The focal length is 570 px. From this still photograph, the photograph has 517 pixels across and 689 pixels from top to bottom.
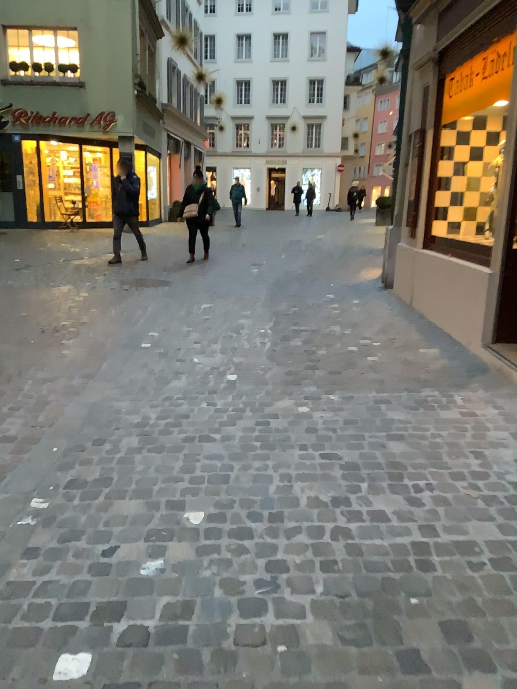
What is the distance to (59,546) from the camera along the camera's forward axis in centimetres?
210

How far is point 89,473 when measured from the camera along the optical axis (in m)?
2.62

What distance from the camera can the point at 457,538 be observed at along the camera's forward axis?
2117 millimetres

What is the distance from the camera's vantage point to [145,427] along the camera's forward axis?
3.11 metres

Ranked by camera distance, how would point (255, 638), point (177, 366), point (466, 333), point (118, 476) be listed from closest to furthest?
point (255, 638), point (118, 476), point (177, 366), point (466, 333)

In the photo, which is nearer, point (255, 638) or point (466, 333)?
point (255, 638)

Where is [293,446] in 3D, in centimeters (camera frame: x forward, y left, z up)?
(287, -18, -55)

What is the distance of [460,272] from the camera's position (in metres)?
4.63

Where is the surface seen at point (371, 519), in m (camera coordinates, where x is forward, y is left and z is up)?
(2.24, -0.45, -0.71)

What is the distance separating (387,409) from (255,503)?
49.5 inches

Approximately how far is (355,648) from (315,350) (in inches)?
118

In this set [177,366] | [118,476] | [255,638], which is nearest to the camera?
[255,638]

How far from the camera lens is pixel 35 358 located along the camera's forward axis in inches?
166

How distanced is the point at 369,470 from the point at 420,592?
0.79 metres

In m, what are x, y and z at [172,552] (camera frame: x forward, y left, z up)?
(2.06, 0.31, -0.77)

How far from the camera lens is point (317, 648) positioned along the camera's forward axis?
163 cm

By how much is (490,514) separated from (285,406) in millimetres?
1390

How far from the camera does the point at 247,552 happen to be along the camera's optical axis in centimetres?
206

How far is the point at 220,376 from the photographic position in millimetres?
3910

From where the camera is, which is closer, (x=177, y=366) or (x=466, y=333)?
(x=177, y=366)

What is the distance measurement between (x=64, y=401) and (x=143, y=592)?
6.03 ft

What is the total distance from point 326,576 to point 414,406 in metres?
1.64
